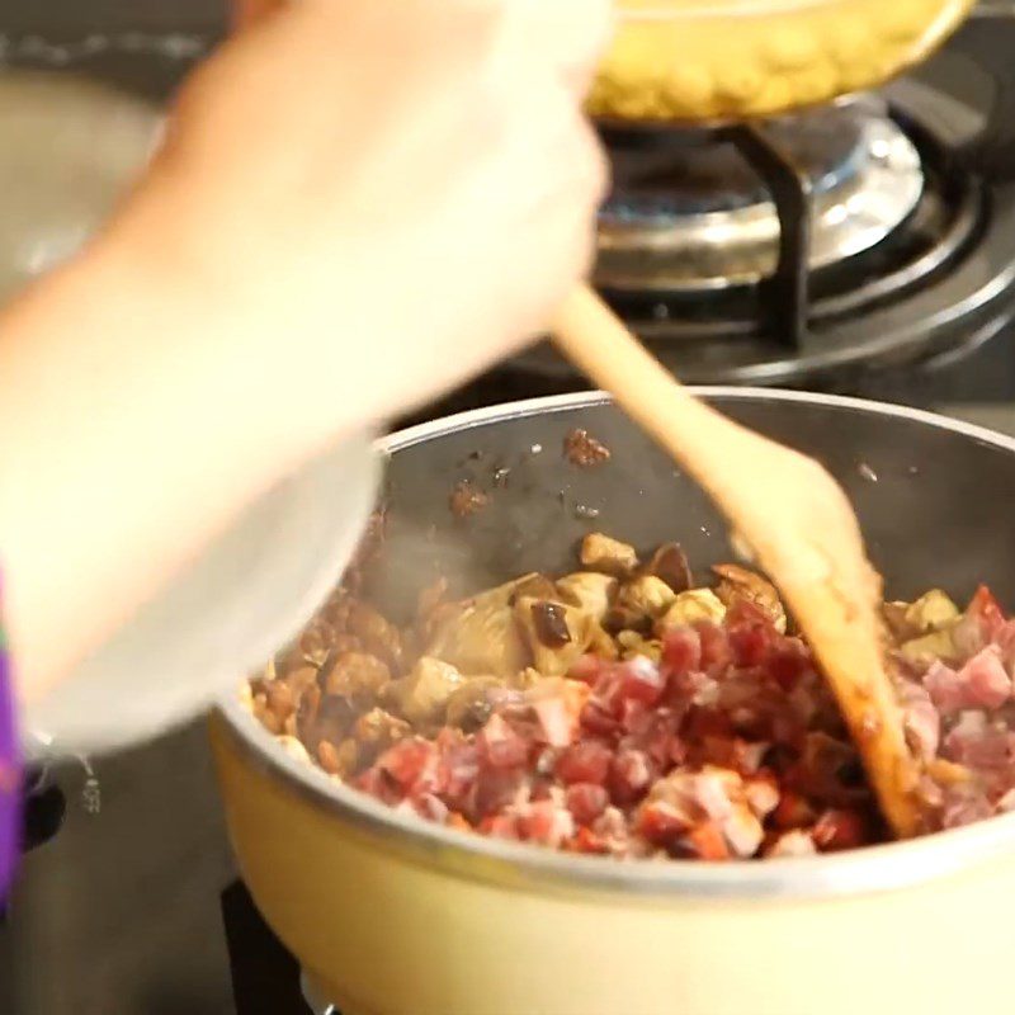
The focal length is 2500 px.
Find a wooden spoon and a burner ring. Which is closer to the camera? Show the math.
Wooden spoon: at (770, 530), depth: about 69.7 cm
Burner ring: at (750, 215), depth: about 93.6 cm
Compare the depths: 69.7 < 93.6
Closer: wooden spoon
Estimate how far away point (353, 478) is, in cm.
61.6
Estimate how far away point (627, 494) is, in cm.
80.3
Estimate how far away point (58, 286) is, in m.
0.534
